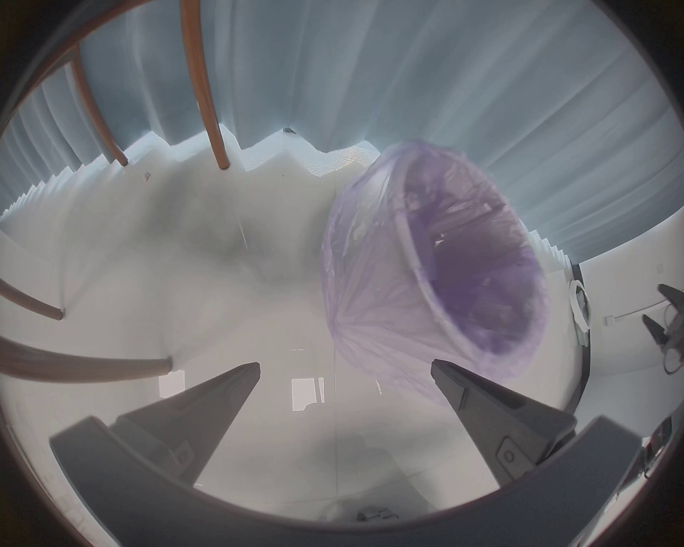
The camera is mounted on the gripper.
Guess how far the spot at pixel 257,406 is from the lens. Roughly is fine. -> Roughly 26 centimetres.
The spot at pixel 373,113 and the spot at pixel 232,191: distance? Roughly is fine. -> Close to 35 centimetres.
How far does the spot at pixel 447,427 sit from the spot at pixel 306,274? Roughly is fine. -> The distance is about 50 centimetres.
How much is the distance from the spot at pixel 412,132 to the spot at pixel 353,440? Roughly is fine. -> Roughly 64 centimetres.
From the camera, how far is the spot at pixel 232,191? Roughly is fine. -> Roughly 34 centimetres from the viewpoint.
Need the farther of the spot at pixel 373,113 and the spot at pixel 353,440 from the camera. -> the spot at pixel 373,113
